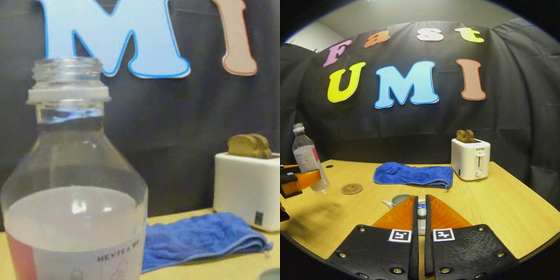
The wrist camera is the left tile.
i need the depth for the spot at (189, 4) 72.6 centimeters
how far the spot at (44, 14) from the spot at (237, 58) 55.9 centimeters
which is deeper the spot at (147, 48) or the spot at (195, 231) The spot at (147, 48)
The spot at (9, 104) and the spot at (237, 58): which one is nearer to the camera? The spot at (9, 104)
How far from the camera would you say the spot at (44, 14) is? 58.2 centimeters
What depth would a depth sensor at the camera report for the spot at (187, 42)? 71.8 centimeters
